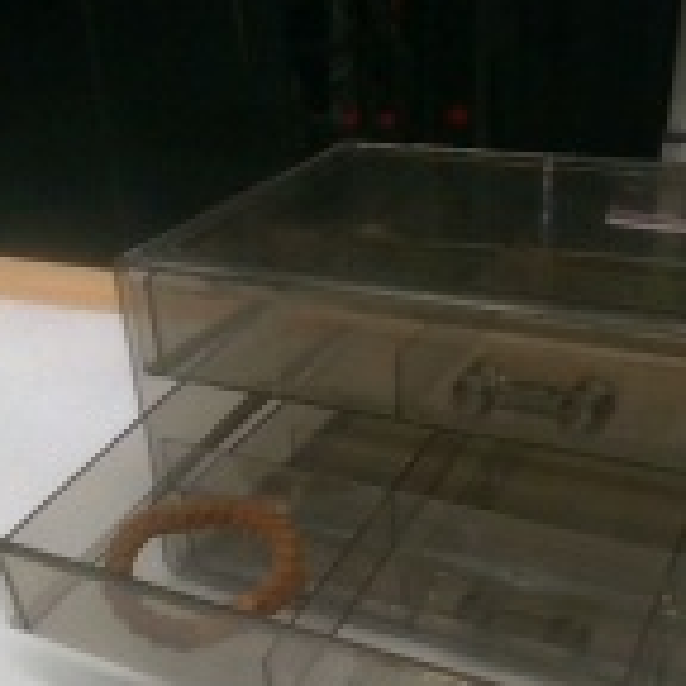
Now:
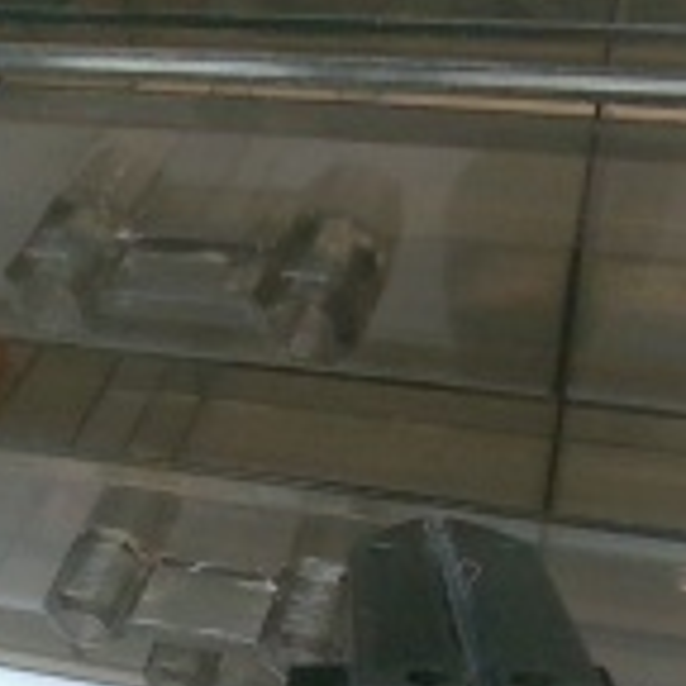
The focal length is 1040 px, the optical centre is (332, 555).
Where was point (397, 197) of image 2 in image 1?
[629, 373]
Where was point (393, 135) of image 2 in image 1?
[631, 347]
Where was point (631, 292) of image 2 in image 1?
out of view
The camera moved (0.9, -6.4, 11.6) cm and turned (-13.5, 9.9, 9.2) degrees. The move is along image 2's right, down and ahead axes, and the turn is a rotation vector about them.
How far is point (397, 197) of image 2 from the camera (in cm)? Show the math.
Same point in image 1: (629, 373)
Lens distortion: small
Without the rotation = (629, 373) rotated by (13.5, -9.9, -9.2) degrees = (403, 81)
Parallax in y = 81 - 197 = -116 px
Pixels from centre = 81 - 555 = -474 px
Depth = (focal length * move down - pixels from centre * move ahead) / parallax = (1040 * (-6.4) - (-474) * 11.6) / (-116) = (-6656 - (-5498.4)) / (-116) = -1157.6 / (-116) = 10.0 cm
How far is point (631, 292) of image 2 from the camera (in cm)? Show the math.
Same point in image 1: out of view, so can't triangulate
Estimated depth: about 9.7 cm
